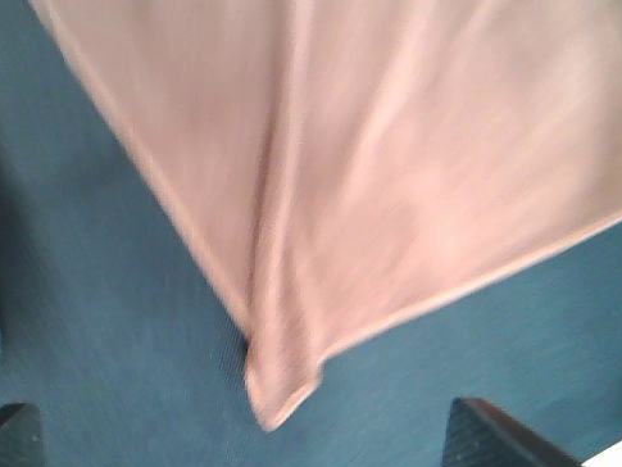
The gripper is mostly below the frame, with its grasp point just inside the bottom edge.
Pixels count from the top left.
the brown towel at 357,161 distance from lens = 39.5 centimeters
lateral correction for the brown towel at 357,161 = right
